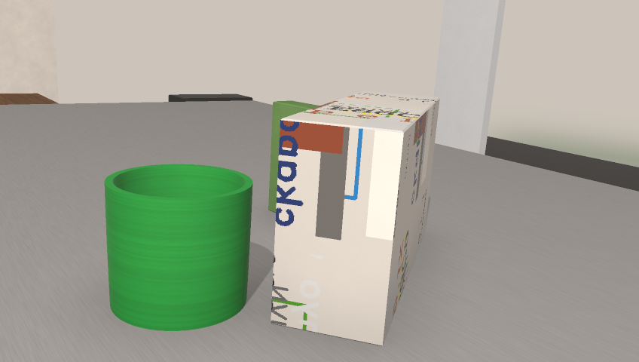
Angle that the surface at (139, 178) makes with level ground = 90°
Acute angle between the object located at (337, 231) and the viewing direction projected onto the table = 15°
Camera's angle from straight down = 76°
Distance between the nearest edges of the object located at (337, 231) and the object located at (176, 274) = 2 cm
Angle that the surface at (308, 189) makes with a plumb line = 0°
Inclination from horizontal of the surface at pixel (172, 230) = 89°
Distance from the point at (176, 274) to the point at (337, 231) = 8 cm
